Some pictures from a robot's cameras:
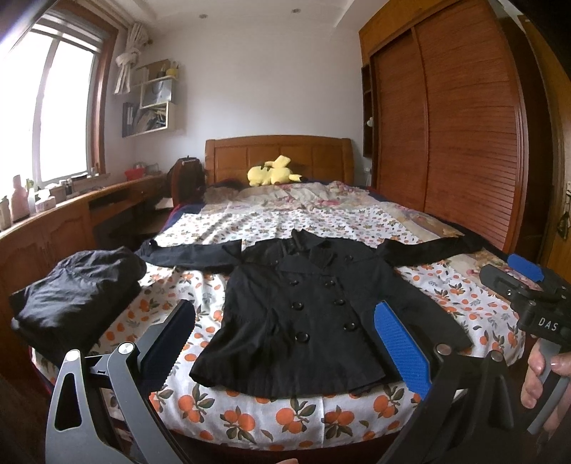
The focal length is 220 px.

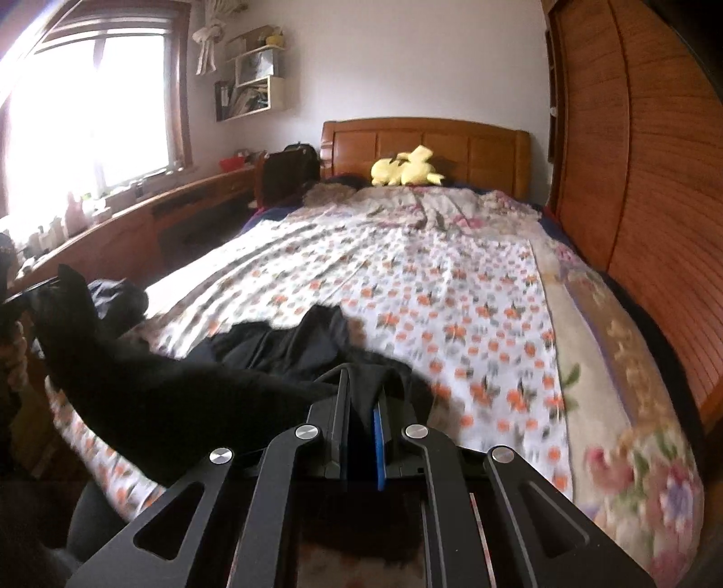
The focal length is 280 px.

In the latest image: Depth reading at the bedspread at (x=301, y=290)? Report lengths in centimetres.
69 cm.
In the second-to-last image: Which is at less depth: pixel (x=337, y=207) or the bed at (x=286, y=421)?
The bed at (x=286, y=421).
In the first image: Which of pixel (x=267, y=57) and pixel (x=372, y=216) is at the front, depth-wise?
Pixel (x=372, y=216).
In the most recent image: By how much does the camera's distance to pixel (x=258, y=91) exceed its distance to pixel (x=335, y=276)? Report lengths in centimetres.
79 cm.
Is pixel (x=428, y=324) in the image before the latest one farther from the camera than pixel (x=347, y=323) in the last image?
No.
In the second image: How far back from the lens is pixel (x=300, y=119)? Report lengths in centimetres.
177 cm.
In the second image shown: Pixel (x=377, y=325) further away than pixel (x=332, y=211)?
No.
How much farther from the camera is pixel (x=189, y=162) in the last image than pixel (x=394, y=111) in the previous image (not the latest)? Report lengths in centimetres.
23 cm.
